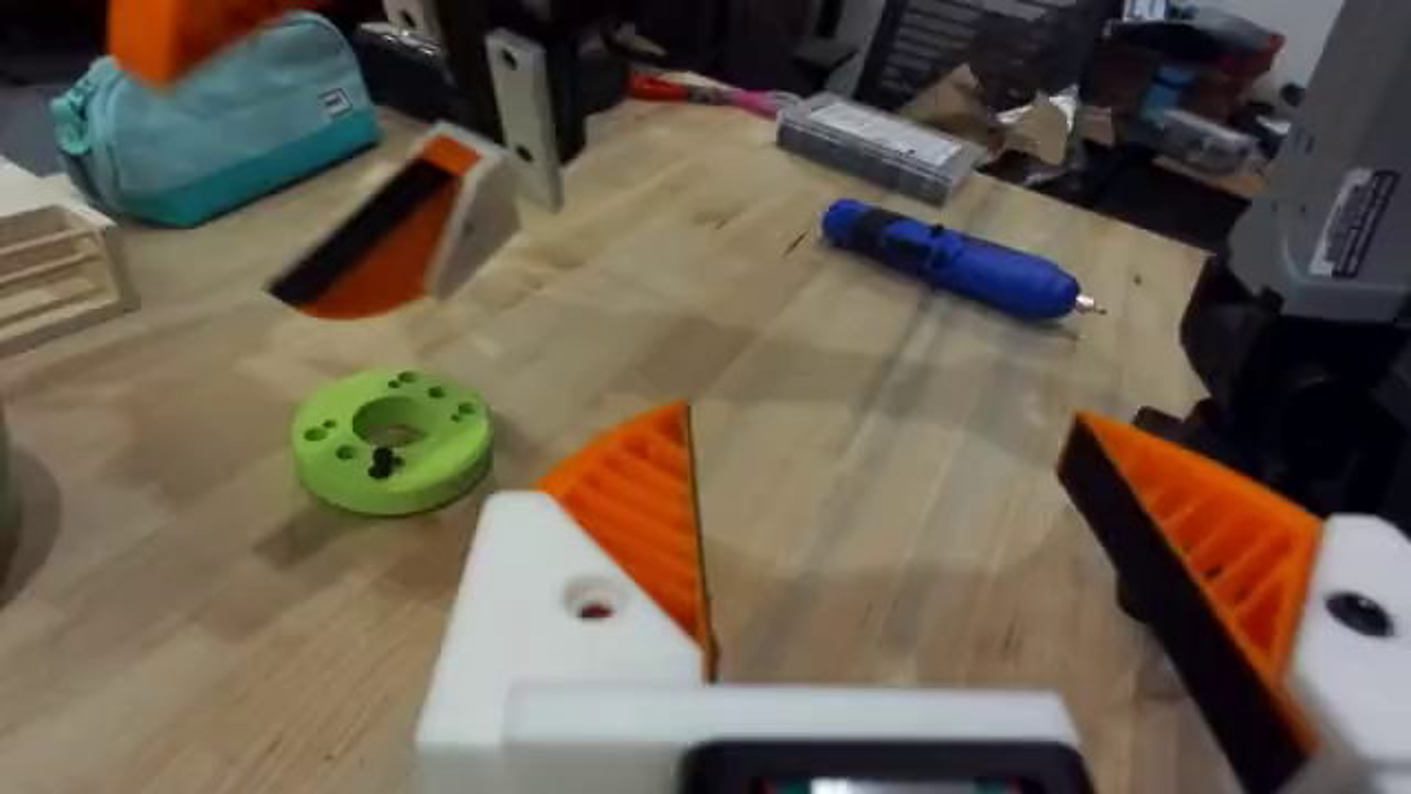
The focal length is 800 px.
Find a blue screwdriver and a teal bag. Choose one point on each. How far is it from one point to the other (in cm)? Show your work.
Blue screwdriver: at (1010, 279), depth ≈ 60.5 cm
Teal bag: at (179, 153), depth ≈ 49.7 cm
Difference across the image ≈ 56.0 cm
Depth difference = 60.5 - 49.7 = 10.8 cm
Total distance = sqrt(difference across the image^2 + depth difference^2) = sqrt(56.0^2 + 10.8^2) = 57.0 cm
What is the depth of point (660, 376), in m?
0.481
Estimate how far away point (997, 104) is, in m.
1.637
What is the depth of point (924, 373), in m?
0.539
